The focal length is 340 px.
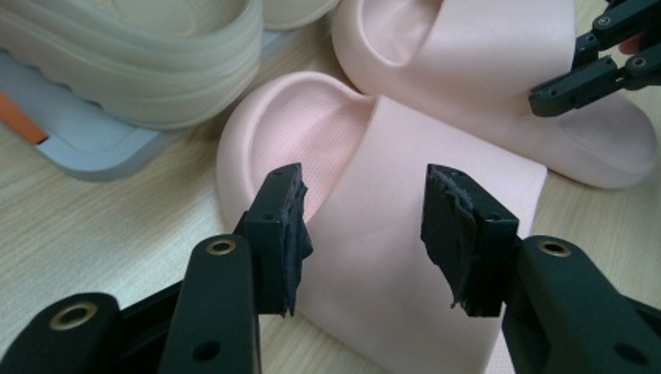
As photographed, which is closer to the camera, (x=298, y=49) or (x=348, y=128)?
(x=348, y=128)

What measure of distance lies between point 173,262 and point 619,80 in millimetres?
239

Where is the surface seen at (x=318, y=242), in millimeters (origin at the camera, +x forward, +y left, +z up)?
(137, 5, -22)

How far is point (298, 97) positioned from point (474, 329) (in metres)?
0.131

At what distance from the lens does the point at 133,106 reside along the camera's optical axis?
0.485 feet

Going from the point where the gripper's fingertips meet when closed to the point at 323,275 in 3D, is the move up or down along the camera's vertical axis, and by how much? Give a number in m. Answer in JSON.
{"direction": "down", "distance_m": 0.034}

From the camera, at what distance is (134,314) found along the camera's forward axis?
65 mm

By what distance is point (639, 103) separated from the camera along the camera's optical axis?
326 millimetres

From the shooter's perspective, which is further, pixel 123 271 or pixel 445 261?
pixel 123 271

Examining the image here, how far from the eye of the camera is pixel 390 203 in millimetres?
131

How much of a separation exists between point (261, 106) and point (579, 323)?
0.454ft

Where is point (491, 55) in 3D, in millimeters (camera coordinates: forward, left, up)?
(185, -89, 73)

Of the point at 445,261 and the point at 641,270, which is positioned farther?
the point at 641,270

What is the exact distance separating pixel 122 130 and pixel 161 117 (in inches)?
0.99

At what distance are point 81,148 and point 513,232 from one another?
6.91 inches

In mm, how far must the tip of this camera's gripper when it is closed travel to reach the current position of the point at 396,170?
27

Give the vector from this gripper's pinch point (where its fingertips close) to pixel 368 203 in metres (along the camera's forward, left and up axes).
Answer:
(0.021, -0.005, -0.004)

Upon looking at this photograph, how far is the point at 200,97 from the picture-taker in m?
0.149

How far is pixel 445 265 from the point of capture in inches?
3.64

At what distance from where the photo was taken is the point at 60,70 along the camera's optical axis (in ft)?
0.481

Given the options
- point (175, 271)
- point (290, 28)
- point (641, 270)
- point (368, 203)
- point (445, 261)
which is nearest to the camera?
point (445, 261)

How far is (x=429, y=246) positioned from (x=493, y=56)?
0.135m

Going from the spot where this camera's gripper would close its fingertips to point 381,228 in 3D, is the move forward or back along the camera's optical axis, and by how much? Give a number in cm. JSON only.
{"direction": "forward", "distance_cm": 2.0}

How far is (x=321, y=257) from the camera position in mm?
137

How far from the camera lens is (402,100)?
0.711 ft

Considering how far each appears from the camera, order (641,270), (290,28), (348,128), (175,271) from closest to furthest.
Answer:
(175,271) → (348,128) → (290,28) → (641,270)

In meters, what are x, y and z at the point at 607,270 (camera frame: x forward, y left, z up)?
(0.228, -0.188, -0.057)
